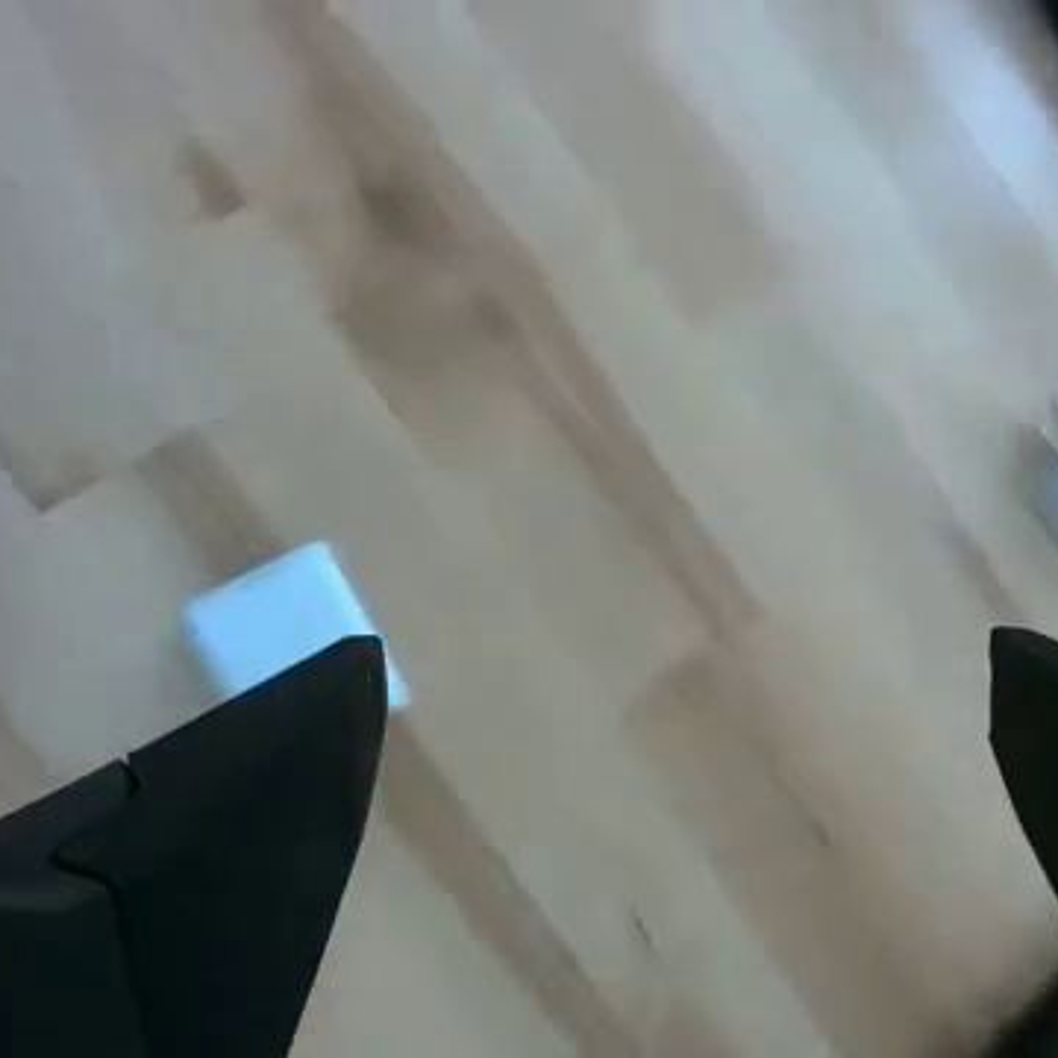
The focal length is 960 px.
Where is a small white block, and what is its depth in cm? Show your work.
Pixel: (274, 615)
Endpoints: (197, 656), (349, 585)
Apparent span = √((349 - 197)² + (656 - 585)²) = 168 px
Real span ≈ 3.7 cm
Depth = focal length · real span / apparent span = 960 · 3.7 / 168 = 21.1 cm
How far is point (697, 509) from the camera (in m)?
0.284
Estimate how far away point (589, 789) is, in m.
0.266
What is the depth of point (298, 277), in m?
0.261
